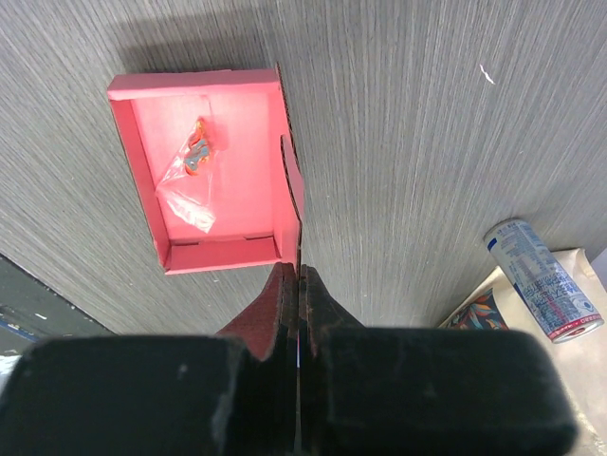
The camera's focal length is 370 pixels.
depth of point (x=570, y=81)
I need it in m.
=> That's 0.285 m.
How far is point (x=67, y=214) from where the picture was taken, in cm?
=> 26.0 cm, roughly.
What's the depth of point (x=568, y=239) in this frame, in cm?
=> The camera is 52.4 cm from point (x=568, y=239).
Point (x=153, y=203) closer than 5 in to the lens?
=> nope
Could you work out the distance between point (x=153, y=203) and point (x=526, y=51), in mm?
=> I'd say 269 mm.
